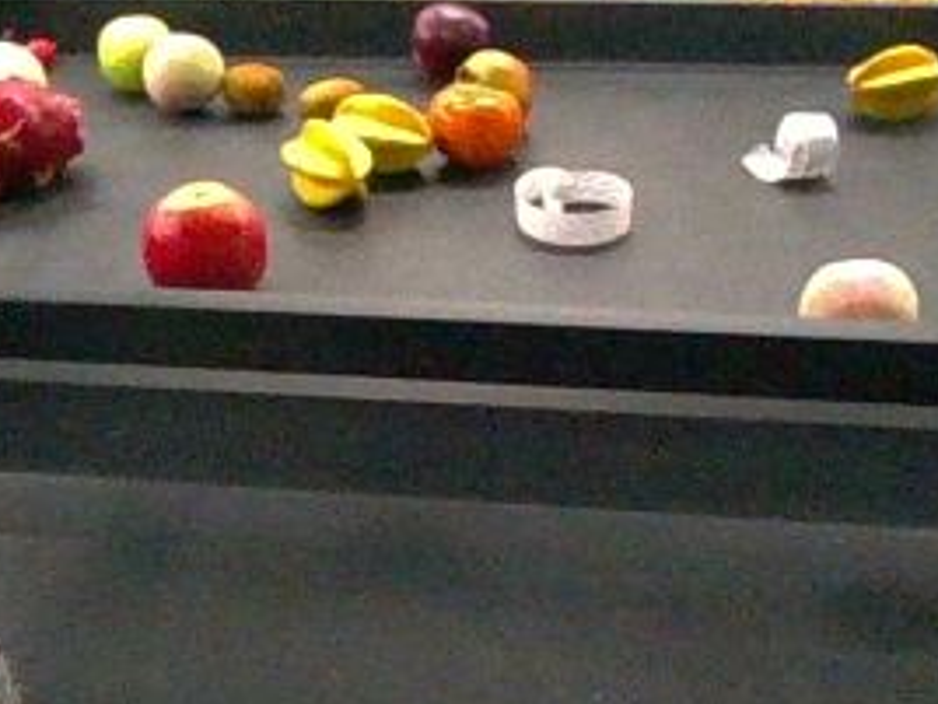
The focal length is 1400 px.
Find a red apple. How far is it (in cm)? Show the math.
Location: (204, 225)
Endpoints: (145, 236), (264, 236)
Apparent size = 264 - 145 = 119 px
Physical size ~ 9.4 cm
Depth = focal length * physical size / apparent size = 1400 * 9.4 / 119 = 110.6 cm
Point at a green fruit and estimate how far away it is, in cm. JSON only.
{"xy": [134, 33], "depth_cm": 159.7}
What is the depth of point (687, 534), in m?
0.81
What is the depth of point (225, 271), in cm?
110.4
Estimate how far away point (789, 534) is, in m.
0.81
